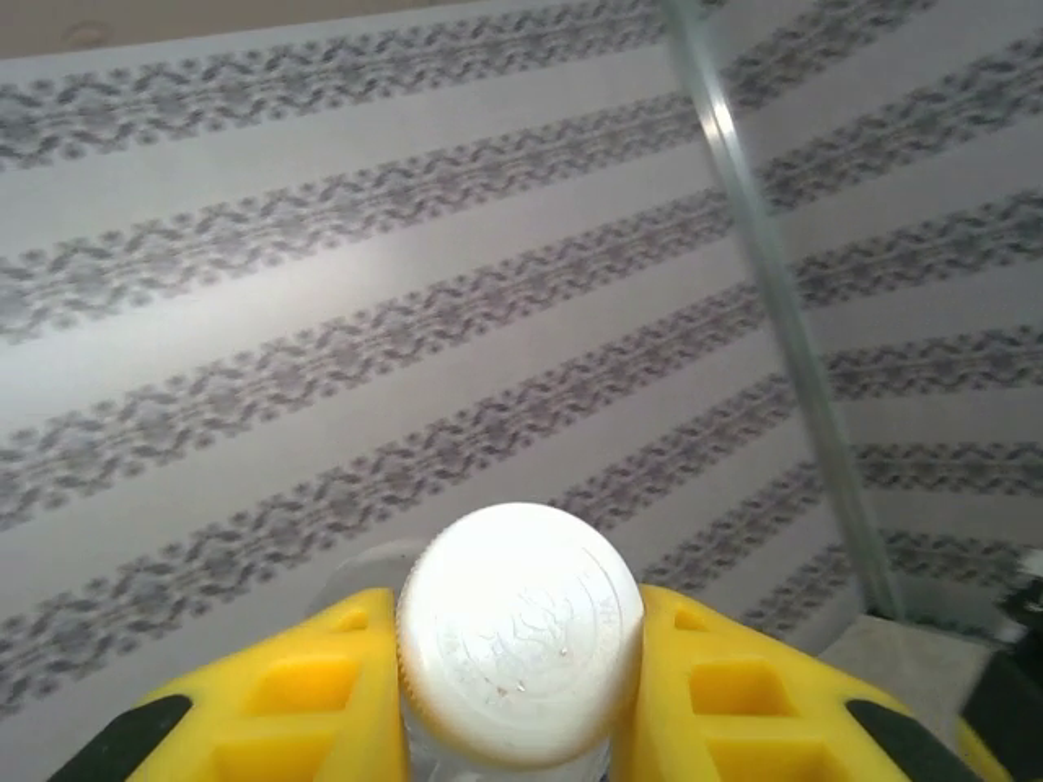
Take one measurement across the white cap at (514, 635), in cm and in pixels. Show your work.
Actual span ≈ 2.9 cm
Endpoints: (398, 635), (641, 635)
Apparent span = 641 − 398 = 243 px
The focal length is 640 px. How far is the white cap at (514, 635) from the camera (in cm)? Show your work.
Depth = focal length × actual span / apparent span = 640 × 2.9 / 243 = 7.6 cm
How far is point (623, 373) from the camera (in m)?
0.78
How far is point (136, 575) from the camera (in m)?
0.54
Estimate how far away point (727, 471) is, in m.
0.84
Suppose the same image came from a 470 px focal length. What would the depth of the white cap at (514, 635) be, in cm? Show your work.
Depth = focal length × actual span / apparent span = 470 × 2.9 / 243 = 5.6 cm
